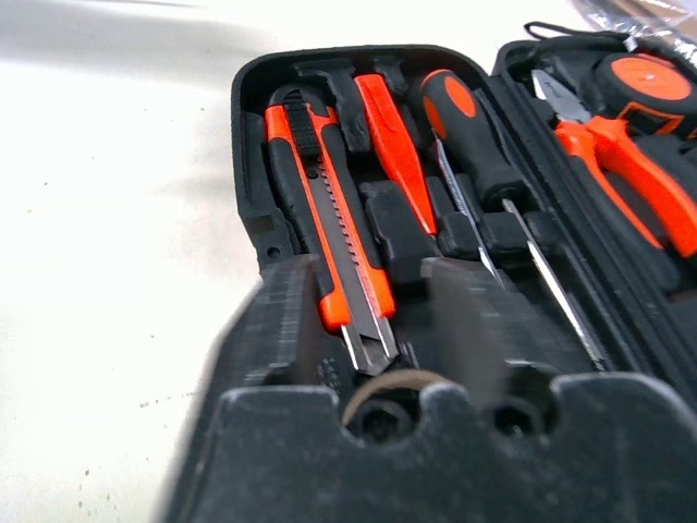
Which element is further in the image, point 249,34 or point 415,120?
point 249,34

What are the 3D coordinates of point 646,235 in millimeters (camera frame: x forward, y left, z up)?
(190, -136, 10)

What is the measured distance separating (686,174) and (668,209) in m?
0.026

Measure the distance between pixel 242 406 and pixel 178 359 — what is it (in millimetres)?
152

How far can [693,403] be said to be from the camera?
0.146 meters

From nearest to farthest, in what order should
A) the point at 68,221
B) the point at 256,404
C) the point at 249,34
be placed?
the point at 256,404 → the point at 68,221 → the point at 249,34

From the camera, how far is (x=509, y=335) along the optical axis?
7.2cm

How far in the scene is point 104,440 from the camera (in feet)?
0.578

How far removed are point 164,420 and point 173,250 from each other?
0.286 ft

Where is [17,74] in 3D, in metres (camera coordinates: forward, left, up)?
(0.278, 0.213, 0.121)

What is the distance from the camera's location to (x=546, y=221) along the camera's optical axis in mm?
190

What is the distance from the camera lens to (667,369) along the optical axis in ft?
0.498

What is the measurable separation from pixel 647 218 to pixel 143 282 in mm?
250

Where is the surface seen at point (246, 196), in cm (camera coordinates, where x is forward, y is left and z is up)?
(18.1, 4.0, 2.6)

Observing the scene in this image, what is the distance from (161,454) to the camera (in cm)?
17.7

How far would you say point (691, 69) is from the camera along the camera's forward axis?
0.832ft

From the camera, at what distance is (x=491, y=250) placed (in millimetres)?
181

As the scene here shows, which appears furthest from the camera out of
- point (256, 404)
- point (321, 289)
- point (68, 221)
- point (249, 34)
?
point (249, 34)

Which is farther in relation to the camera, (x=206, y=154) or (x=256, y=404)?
(x=206, y=154)

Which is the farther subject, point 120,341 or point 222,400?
point 120,341

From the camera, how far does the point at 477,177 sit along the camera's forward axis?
19.8 centimetres

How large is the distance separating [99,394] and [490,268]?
0.177 metres

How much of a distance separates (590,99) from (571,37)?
0.049 meters
